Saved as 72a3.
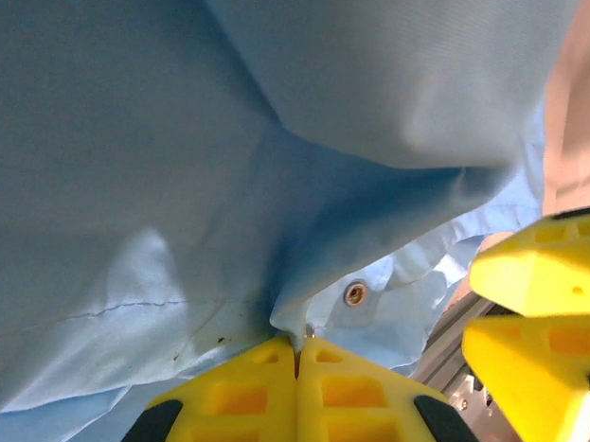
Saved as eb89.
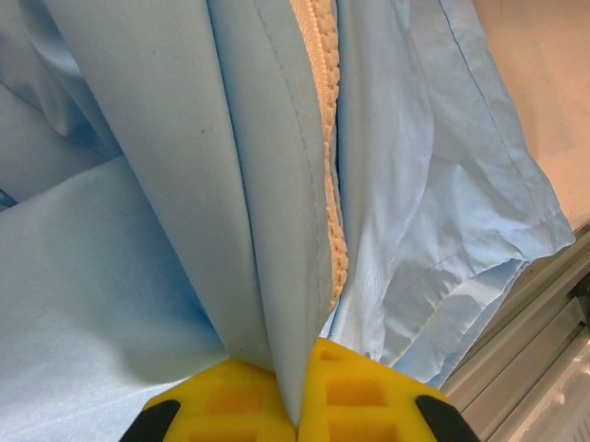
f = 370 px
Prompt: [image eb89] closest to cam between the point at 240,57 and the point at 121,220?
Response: The point at 240,57

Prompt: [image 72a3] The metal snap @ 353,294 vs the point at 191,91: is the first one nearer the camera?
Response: No

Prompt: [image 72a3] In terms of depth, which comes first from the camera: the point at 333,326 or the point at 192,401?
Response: The point at 192,401

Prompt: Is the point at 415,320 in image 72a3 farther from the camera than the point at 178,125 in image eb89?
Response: Yes

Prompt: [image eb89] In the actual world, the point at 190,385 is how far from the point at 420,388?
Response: 4.2 cm

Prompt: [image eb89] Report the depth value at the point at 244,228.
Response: 7.2 cm

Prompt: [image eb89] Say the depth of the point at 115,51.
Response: 6.8 cm

